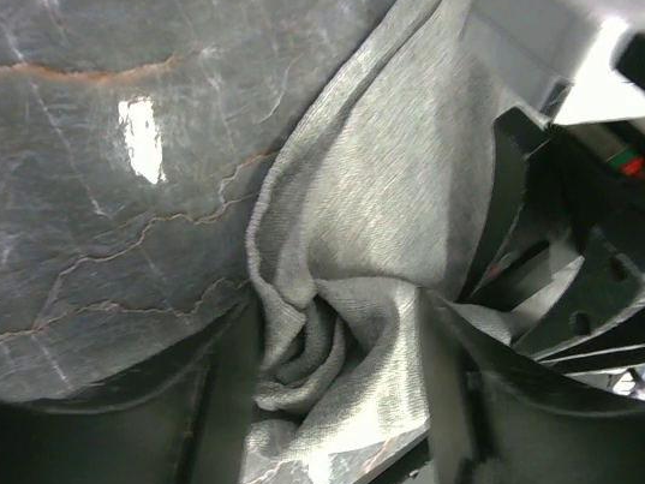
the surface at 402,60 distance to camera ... 16.7 cm
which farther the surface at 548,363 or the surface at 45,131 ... the surface at 548,363
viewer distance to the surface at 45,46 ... 10.2 cm
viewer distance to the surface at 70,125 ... 10.9 cm
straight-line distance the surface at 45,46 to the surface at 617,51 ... 11.6 cm
